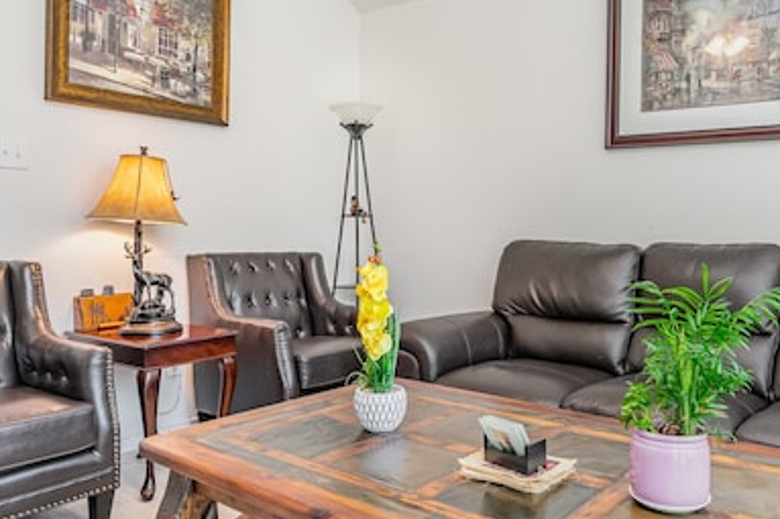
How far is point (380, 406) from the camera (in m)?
1.646
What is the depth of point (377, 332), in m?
1.656
